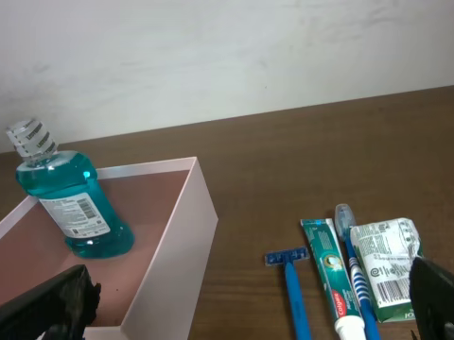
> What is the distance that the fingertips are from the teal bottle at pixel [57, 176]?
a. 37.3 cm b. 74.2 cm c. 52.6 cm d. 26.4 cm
d. 26.4 cm
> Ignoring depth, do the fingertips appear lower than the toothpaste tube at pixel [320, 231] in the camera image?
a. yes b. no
a. yes
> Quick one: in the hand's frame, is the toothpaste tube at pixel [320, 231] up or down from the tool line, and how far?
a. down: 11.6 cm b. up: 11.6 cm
a. down: 11.6 cm
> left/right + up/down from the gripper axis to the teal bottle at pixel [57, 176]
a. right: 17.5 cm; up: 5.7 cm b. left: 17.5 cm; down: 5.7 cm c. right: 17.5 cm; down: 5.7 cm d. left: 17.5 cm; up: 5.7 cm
b. left: 17.5 cm; down: 5.7 cm
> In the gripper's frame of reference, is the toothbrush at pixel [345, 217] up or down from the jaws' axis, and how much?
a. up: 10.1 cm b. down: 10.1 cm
b. down: 10.1 cm
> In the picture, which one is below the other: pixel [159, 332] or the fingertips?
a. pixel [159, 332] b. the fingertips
a. pixel [159, 332]
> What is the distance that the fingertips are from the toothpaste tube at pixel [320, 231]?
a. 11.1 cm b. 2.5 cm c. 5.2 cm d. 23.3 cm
d. 23.3 cm
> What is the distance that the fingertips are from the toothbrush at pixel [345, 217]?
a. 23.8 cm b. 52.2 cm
a. 23.8 cm
